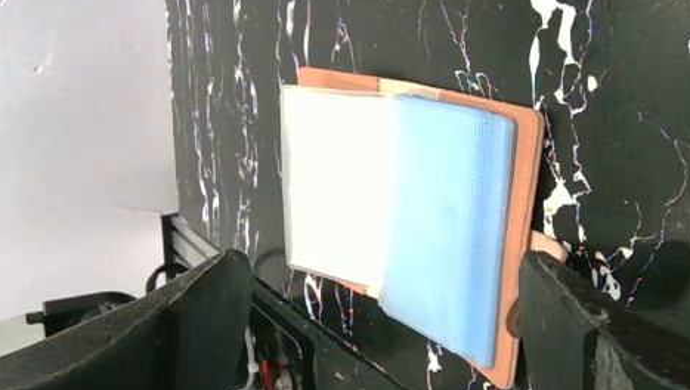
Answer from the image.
- Tell me how much more distant point (476, 14) is than point (607, 148).
- 5.1cm
- depth from camera for point (145, 310)
- 10.7cm
- I need to know: is point (327, 76) over 50cm from the camera? True or false?
- false
- Depth to point (605, 136), please.
- 18.4cm
- I need to know: is point (675, 16) nearer the camera than point (62, 222) is? True or false?
- true
- Distance of point (476, 14) relative to point (62, 222)?
- 60.5cm
- If you stretched a string from point (327, 76) straight to point (607, 148), how long would it be?
- 16.3cm
- I'd like to know the distance between point (675, 16) and point (605, 136).
- 4.0cm
